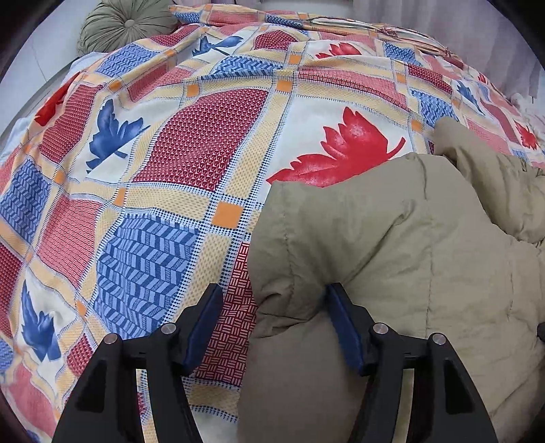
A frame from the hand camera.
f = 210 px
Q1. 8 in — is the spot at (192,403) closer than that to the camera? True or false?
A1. True.

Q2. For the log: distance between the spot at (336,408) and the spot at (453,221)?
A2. Estimated: 5.3 in.

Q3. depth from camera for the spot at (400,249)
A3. Roughly 3.9 in from the viewpoint.

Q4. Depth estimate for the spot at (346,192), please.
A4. 4.6 in or so.

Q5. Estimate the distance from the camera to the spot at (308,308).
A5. Estimated at 4.0 in.

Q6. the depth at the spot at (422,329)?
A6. Close to 3.2 in.

